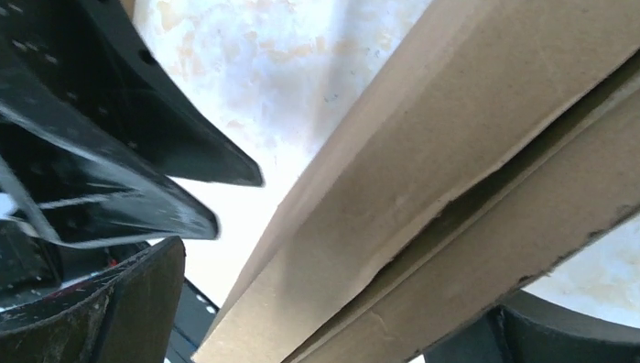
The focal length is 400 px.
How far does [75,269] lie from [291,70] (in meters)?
0.34

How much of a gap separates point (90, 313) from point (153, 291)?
34 mm

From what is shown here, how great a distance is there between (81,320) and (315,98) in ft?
0.71

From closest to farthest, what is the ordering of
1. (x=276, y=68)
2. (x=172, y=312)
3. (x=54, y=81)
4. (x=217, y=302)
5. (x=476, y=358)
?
(x=476, y=358), (x=172, y=312), (x=54, y=81), (x=276, y=68), (x=217, y=302)

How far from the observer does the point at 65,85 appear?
177 millimetres

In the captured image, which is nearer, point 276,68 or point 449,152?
point 449,152

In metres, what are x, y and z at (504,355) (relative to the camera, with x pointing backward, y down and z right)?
(-0.076, 0.033, 0.035)

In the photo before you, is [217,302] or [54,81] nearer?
[54,81]

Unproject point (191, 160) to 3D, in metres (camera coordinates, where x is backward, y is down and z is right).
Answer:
(-0.197, -0.010, -0.064)

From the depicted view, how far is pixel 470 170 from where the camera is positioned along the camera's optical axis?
6.7cm

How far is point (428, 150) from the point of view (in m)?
0.07

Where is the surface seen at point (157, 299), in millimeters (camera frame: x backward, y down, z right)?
(-114, 35, -48)

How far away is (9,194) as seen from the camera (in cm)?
16.3

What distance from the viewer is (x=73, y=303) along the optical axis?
0.258 feet

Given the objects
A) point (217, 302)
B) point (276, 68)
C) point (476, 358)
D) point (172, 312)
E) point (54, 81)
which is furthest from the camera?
point (217, 302)

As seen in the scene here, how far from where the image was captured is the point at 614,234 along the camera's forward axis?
184mm

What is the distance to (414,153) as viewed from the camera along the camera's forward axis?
2.75 inches

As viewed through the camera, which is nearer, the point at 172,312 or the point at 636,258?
the point at 172,312

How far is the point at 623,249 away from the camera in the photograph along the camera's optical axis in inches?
7.22

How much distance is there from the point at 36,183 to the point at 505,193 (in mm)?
178

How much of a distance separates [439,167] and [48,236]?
0.593 feet

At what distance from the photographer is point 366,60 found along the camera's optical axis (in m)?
0.24

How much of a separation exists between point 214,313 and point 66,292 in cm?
31.8
